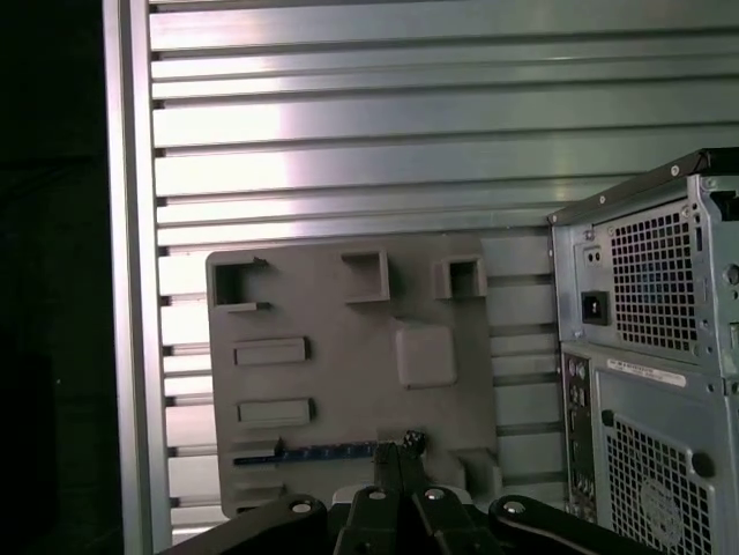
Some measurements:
(1) Would a ruler show the grey holder block at (x=460, y=278) as wider than 19 mm? True or false?
Solution: true
(2) At what distance from the camera does the grey holder block at (x=460, y=278) appear in millimeters? Answer in a sentence.
Solution: The camera is 351 mm from the grey holder block at (x=460, y=278).
